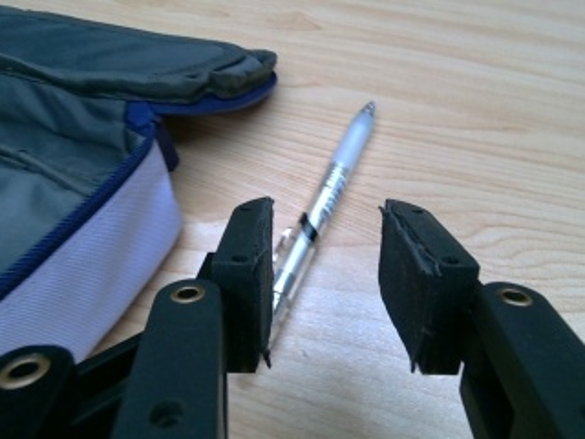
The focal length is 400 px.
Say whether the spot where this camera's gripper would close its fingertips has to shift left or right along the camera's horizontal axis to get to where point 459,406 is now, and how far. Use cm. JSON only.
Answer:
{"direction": "right", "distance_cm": 4.4}

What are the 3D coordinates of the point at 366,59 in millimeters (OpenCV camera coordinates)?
(46, -99, 245)

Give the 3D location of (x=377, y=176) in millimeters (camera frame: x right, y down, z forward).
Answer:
(40, -20, 187)

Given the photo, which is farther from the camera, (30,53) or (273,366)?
(30,53)

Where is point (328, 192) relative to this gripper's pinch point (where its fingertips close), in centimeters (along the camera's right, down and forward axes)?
(0.5, -1.8, 5.7)

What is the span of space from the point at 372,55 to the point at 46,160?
0.626ft

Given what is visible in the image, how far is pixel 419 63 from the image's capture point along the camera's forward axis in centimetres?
24.2

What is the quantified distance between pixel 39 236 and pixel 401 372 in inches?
5.84

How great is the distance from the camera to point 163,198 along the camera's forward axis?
15.2cm

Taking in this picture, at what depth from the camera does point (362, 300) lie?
14.9 cm

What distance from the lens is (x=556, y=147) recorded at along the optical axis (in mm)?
197

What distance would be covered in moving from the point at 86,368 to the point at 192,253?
0.328 feet

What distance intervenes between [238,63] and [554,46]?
0.204 metres

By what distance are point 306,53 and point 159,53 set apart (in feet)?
0.301

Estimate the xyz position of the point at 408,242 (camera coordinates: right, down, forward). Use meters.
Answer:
(0.025, 0.005, 0.085)

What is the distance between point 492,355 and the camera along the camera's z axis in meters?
0.064

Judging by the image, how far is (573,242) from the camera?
0.163 metres

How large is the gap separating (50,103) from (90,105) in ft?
0.076

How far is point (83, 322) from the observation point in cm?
12.2

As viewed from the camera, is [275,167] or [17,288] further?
[275,167]

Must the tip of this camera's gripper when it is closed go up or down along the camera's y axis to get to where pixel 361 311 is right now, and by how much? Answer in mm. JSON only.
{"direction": "down", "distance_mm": 28}

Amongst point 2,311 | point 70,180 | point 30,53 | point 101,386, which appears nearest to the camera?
point 101,386

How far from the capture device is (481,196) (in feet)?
0.585

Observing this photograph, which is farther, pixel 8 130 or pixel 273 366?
pixel 8 130

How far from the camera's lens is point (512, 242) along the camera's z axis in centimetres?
16.4

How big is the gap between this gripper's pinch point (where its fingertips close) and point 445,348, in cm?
4.4

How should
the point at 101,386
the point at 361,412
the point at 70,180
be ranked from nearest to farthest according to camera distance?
the point at 101,386 → the point at 361,412 → the point at 70,180
